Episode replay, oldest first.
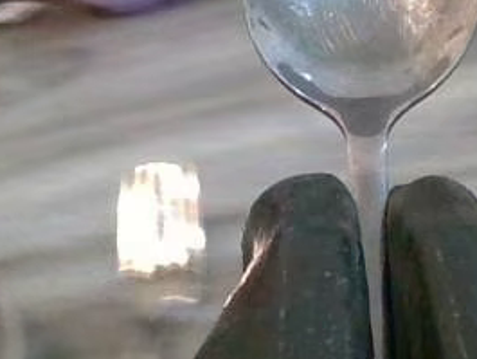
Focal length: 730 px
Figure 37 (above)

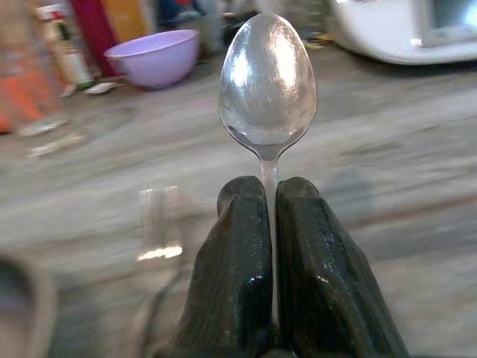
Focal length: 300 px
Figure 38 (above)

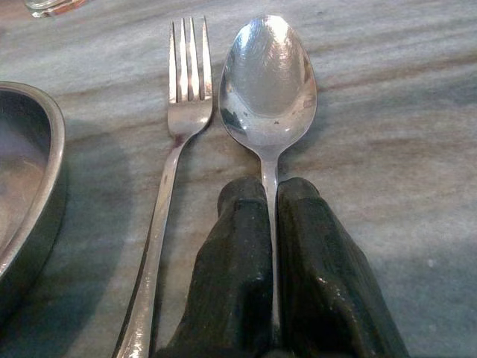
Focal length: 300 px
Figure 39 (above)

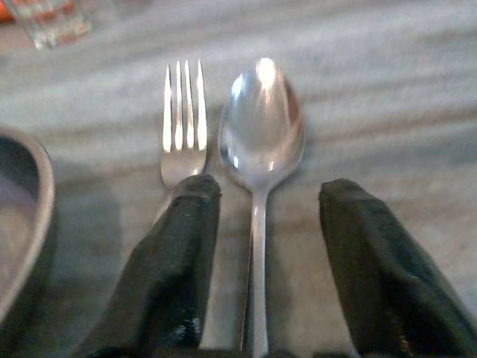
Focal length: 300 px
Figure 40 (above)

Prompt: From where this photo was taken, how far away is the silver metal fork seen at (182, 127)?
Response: approx. 15.7 centimetres

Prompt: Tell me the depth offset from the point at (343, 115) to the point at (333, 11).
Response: approx. 7.9 centimetres

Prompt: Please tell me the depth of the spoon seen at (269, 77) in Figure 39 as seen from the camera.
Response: approx. 12.6 centimetres

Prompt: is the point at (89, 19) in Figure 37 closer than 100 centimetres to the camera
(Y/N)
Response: Y

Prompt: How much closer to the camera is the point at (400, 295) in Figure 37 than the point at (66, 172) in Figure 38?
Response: 21.5 centimetres

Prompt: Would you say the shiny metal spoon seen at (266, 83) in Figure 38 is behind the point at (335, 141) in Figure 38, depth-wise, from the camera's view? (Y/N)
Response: N

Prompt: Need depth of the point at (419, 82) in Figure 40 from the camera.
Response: approx. 15.1 centimetres

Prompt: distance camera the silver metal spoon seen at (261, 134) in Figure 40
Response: approx. 14.2 centimetres

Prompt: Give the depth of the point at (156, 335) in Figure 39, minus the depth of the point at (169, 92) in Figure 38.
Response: -35.2 centimetres

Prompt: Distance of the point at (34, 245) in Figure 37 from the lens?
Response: approx. 29.5 centimetres

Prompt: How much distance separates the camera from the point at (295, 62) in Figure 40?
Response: approx. 18.3 centimetres

